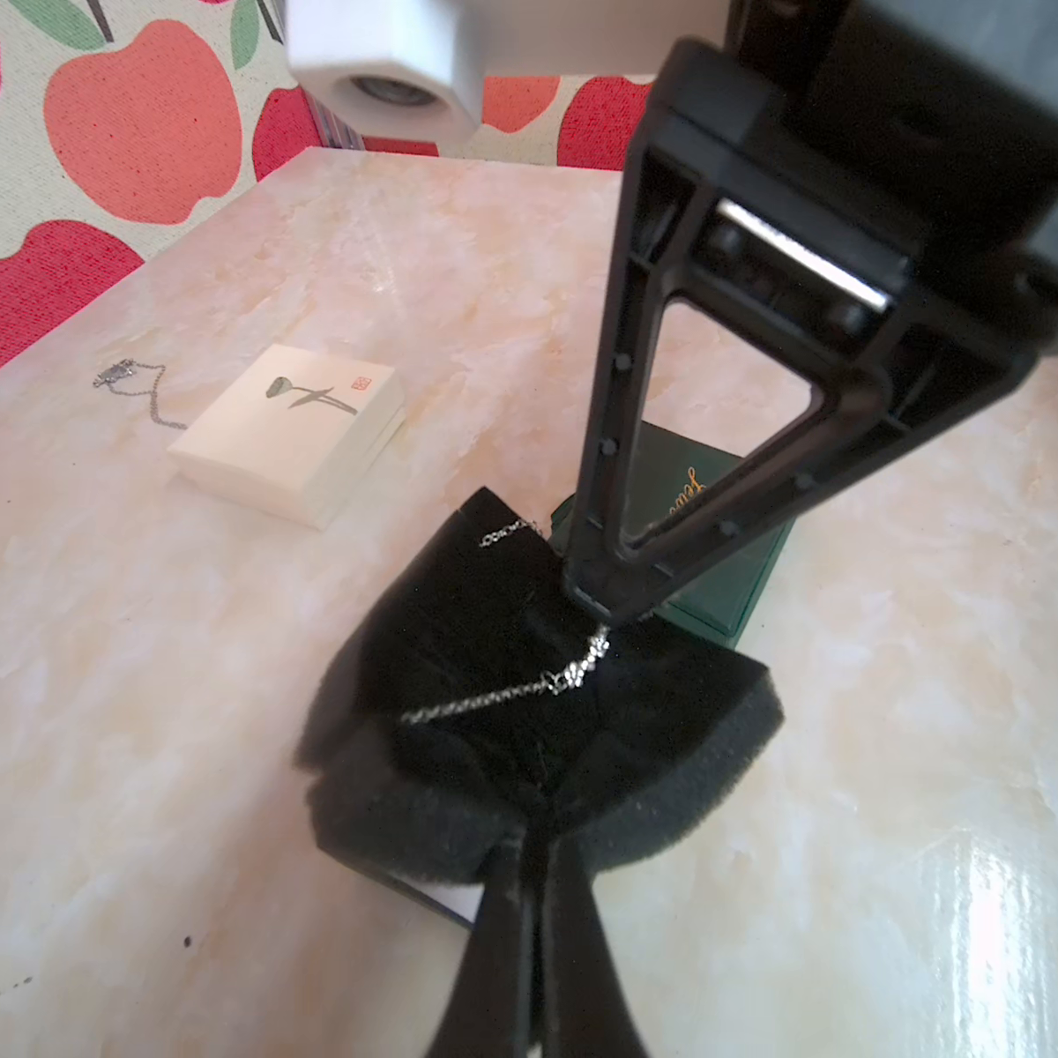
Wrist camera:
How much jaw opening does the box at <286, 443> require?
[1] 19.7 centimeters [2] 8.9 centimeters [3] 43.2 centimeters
2

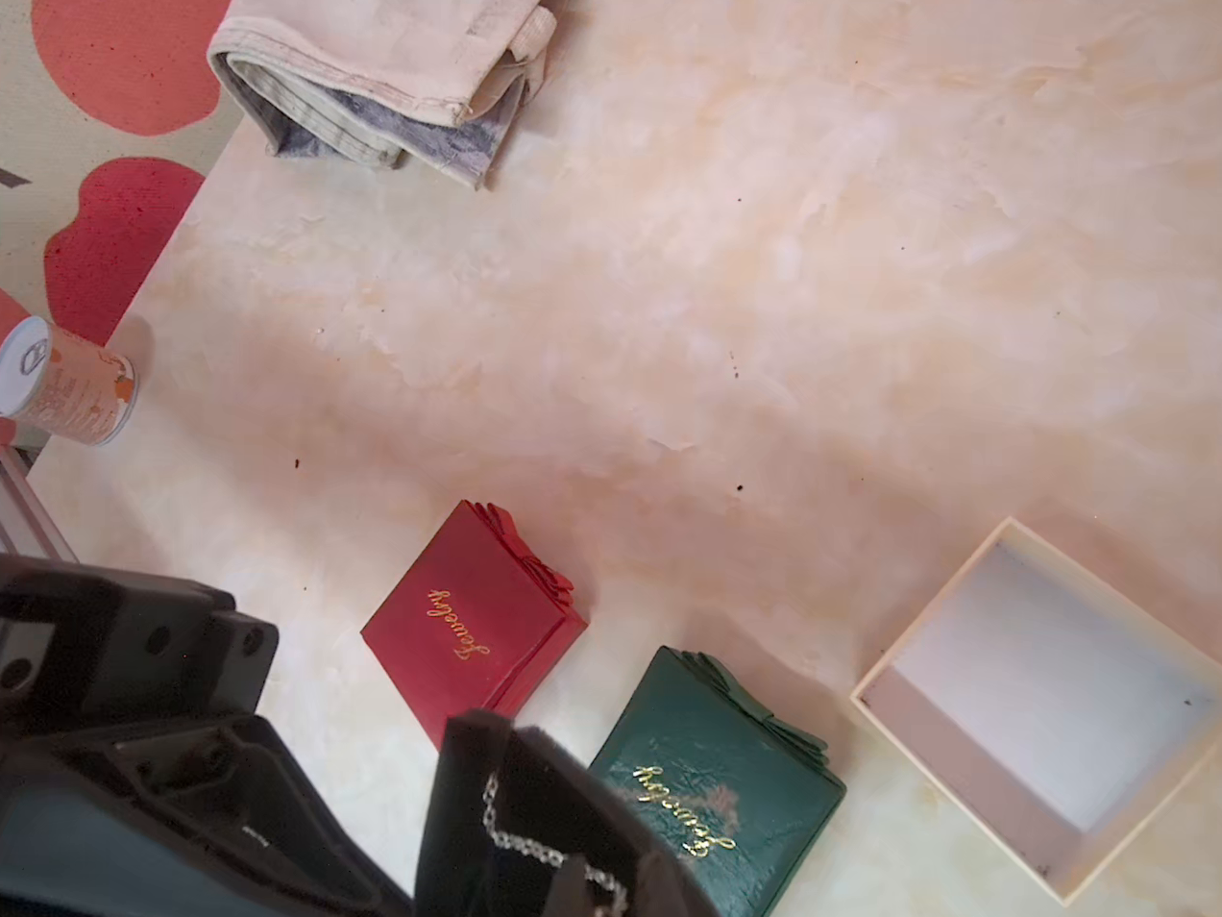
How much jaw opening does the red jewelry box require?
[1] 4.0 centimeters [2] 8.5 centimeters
2

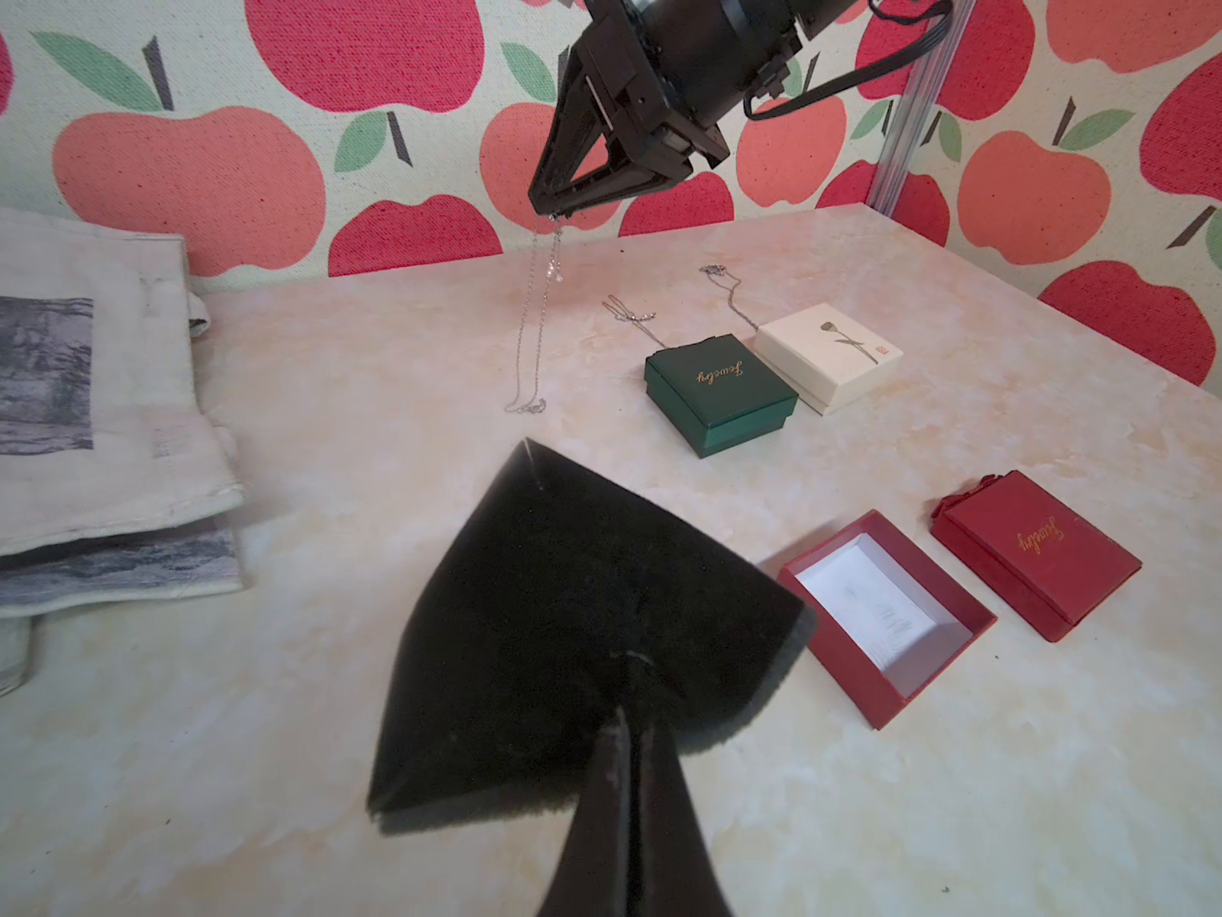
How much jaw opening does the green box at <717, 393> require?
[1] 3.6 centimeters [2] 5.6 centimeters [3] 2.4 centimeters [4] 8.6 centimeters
4

